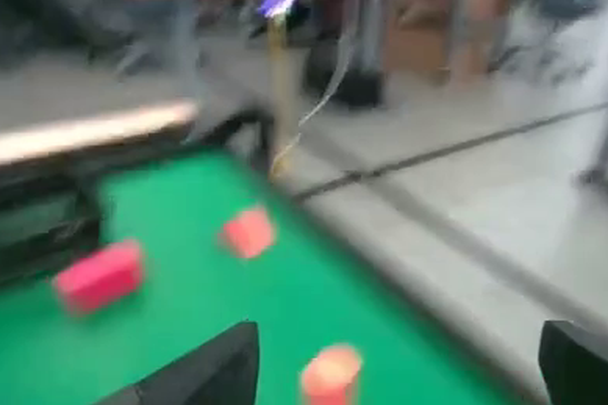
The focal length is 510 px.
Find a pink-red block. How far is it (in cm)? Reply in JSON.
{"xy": [249, 233], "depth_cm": 50.8}
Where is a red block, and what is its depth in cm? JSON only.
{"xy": [103, 277], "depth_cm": 42.6}
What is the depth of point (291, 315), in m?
0.440
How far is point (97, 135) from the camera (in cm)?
66.7
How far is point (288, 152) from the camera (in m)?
2.624
